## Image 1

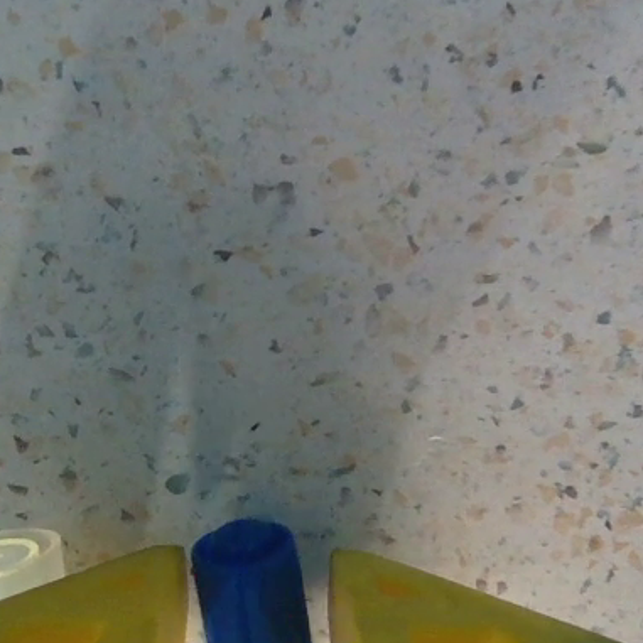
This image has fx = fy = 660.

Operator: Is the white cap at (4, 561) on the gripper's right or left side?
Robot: left
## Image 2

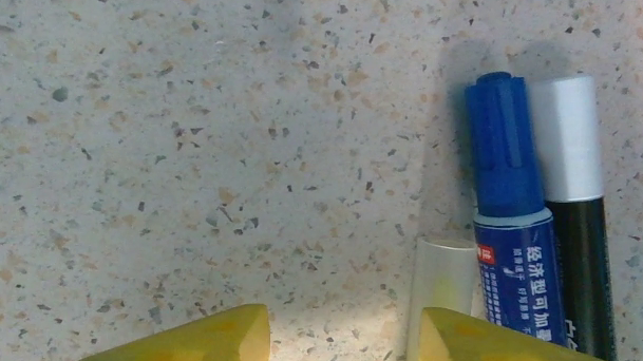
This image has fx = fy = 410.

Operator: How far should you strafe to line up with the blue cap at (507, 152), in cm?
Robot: right by 3.8
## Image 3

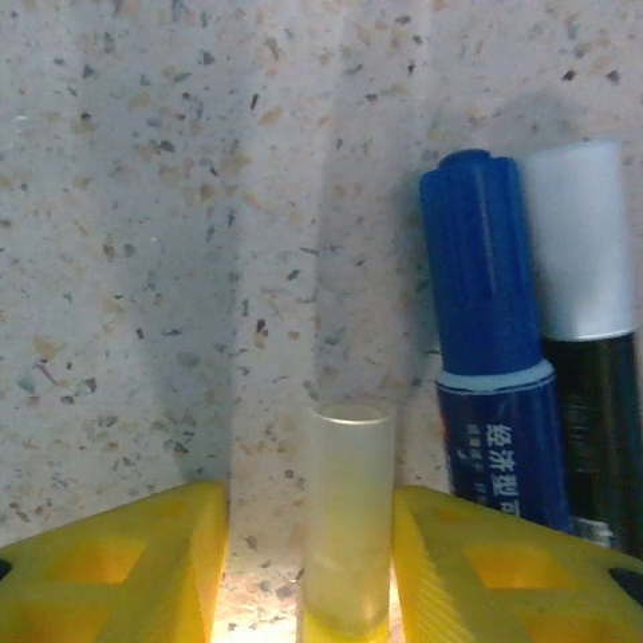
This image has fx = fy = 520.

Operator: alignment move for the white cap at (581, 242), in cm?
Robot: right by 4.2, then up by 4.7
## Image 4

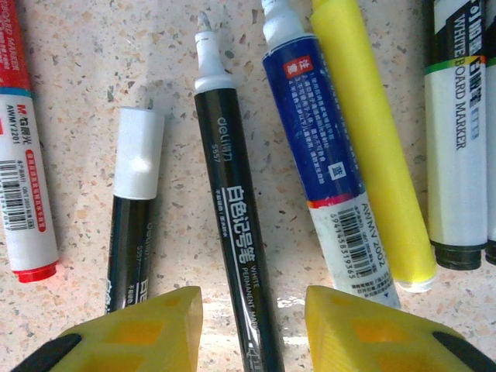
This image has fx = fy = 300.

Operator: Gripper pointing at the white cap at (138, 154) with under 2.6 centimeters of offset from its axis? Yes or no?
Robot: No.
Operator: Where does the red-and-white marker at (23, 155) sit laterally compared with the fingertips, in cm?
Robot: left by 8.3
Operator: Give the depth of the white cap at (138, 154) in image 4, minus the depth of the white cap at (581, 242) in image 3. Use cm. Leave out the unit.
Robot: 2.1
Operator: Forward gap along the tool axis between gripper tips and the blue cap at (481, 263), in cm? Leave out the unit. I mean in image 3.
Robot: 0.7
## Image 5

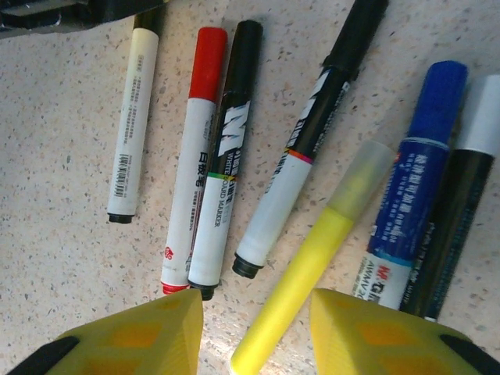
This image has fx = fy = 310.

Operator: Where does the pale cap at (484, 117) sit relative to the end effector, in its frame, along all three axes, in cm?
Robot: right by 9.0, then up by 4.5, then forward by 5.1
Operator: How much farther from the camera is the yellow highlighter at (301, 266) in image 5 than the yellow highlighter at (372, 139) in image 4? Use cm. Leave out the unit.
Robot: 5.0
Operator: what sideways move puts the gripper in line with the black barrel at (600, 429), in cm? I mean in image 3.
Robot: right by 4.8
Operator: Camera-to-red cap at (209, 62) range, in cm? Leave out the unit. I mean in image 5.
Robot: 16.4
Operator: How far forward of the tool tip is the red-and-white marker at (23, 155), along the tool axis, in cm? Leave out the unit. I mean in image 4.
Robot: 3.5
